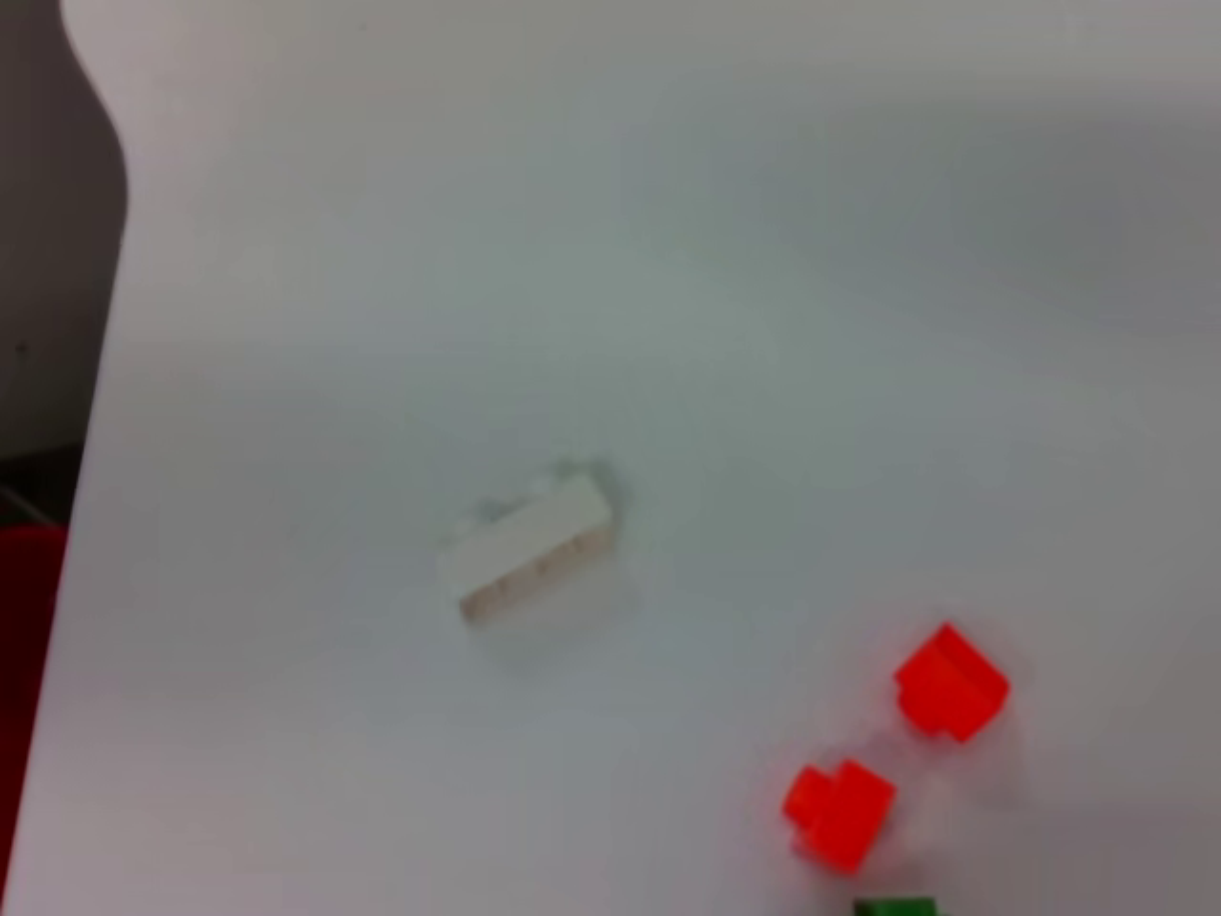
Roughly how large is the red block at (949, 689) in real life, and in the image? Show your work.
Real size ≈ 1.7 cm
Opposite edges: (915, 726), (982, 656)
Apparent size = √((982 - 915)² + (726 - 656)²) = 97 px
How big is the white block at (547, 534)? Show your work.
Real size ≈ 3.3 cm
Opposite edges: (449, 587), (607, 503)
Apparent size = √((607 - 449)² + (587 - 503)²) = 179 px
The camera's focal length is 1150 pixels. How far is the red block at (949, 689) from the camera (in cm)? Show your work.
Depth = focal length × real size / apparent size = 1150 × 1.7 / 97 = 20.2 cm
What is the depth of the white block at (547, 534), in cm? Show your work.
Depth = focal length × real size / apparent size = 1150 × 3.3 / 179 = 21.2 cm
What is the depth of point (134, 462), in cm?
22.3
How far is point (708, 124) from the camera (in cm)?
24.9
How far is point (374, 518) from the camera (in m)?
0.218
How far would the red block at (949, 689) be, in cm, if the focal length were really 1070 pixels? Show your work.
Depth = focal length × real size / apparent size = 1070 × 1.7 / 97 = 18.8 cm
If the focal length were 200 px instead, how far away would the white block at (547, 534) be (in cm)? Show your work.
Depth = focal length × real size / apparent size = 200 × 3.3 / 179 = 3.7 cm
